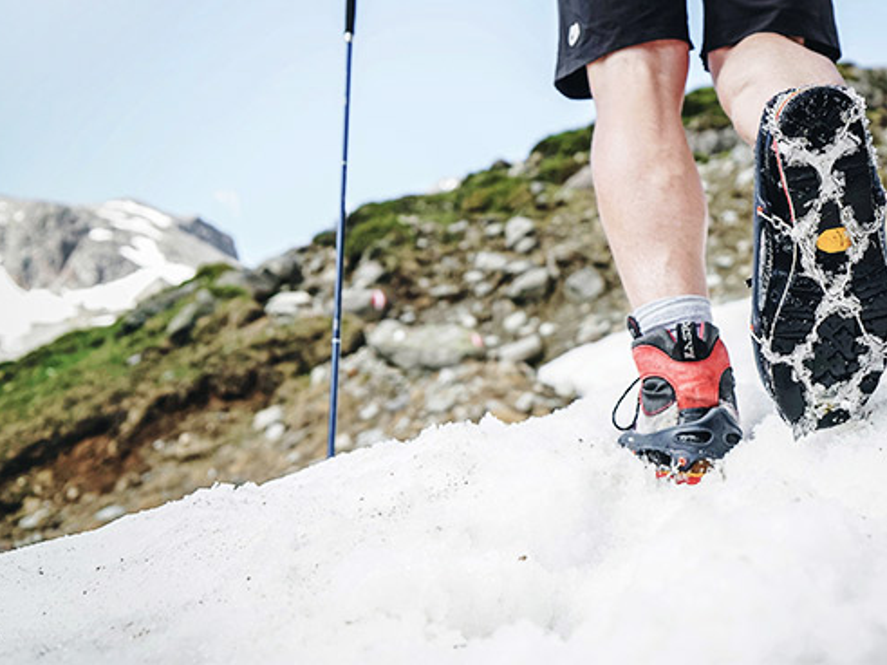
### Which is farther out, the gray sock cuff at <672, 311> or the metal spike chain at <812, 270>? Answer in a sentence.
From the camera's viewpoint, the farther of the gray sock cuff at <672, 311> and the metal spike chain at <812, 270> is the gray sock cuff.

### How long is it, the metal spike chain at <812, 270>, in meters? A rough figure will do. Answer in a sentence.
The object referred to as the metal spike chain at <812, 270> is roughly 0.29 m long.

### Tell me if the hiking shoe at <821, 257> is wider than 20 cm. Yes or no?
no

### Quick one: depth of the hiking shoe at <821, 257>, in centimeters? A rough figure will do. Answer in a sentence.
The camera sees the hiking shoe at <821, 257> at a depth of 64 cm.

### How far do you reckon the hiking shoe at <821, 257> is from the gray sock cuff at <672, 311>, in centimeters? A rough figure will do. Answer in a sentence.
The vector from the hiking shoe at <821, 257> to the gray sock cuff at <672, 311> has a length of 16 cm.

